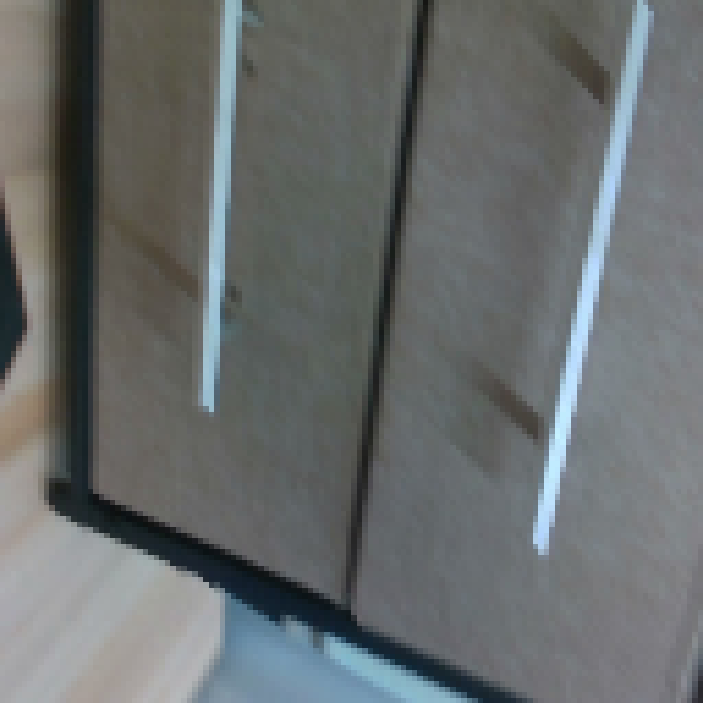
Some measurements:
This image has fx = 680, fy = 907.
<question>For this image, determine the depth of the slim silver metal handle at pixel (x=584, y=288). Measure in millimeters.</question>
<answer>Roughly 381 mm from the viewpoint.</answer>
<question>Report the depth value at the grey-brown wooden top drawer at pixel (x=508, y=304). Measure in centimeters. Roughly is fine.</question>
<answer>Its depth is about 40 cm.</answer>
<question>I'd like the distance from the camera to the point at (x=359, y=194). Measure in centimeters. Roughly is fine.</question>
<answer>Looks like 42 cm.</answer>
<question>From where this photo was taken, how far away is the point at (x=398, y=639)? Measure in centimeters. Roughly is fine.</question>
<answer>The point at (x=398, y=639) sits about 47 cm away.</answer>
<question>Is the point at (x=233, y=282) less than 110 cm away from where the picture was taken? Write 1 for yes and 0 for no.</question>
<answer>1</answer>
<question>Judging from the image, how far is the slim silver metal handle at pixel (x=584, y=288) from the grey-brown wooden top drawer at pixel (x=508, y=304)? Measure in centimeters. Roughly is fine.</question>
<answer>About 4 cm, straight-line.</answer>
